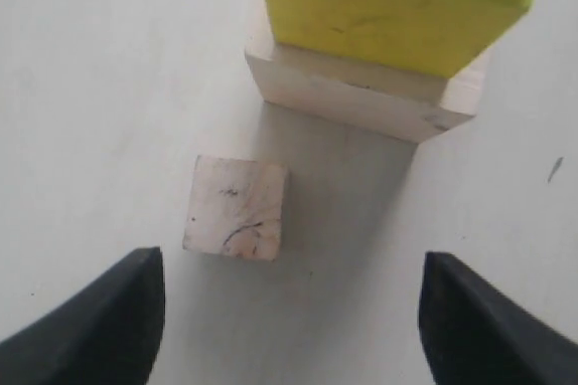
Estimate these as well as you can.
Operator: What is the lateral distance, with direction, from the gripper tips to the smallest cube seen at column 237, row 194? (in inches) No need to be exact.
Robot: 1in to the left
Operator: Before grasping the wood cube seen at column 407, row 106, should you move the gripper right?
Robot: yes
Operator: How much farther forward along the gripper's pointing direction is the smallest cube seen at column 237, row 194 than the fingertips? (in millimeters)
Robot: approx. 84mm
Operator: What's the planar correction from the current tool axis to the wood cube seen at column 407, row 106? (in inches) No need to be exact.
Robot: 2in to the right / 1in up
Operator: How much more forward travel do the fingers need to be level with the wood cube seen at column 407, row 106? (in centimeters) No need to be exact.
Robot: approx. 7cm
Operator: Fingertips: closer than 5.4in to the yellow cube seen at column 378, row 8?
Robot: yes
